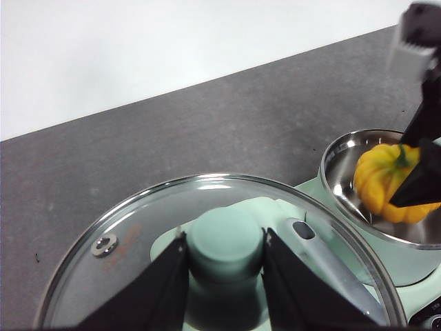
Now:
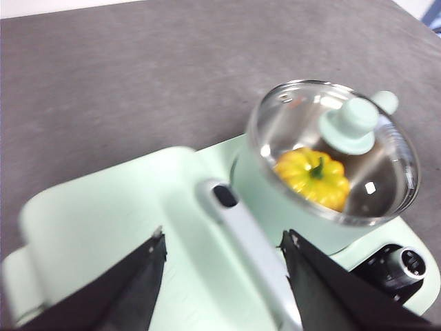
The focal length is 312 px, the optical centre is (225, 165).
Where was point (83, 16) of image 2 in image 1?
[177, 96]
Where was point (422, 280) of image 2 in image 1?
out of view
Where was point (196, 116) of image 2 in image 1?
[272, 166]
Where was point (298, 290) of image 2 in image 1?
on the gripper
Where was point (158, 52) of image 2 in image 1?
[236, 117]
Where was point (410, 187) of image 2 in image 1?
out of view
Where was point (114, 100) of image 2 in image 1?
[205, 158]
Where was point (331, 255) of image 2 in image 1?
[411, 283]
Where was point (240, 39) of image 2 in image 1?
[304, 96]
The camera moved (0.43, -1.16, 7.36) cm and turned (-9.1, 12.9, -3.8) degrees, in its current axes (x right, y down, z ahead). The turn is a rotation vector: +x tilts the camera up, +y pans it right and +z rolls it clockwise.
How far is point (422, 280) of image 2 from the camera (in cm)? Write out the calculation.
Same point in image 1: out of view, so can't triangulate
Depth by eye ≈ 32.1 cm
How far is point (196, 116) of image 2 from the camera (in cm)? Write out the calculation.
Same point in image 1: (272, 166)
Lens distortion: small
With the camera's turn undone = (272, 166) rotated by (9.1, -12.9, 3.8) degrees = (203, 117)
Shift in x = 203 − 196 = 7 px, too small to triangulate
Depth by eye ≈ 46.1 cm
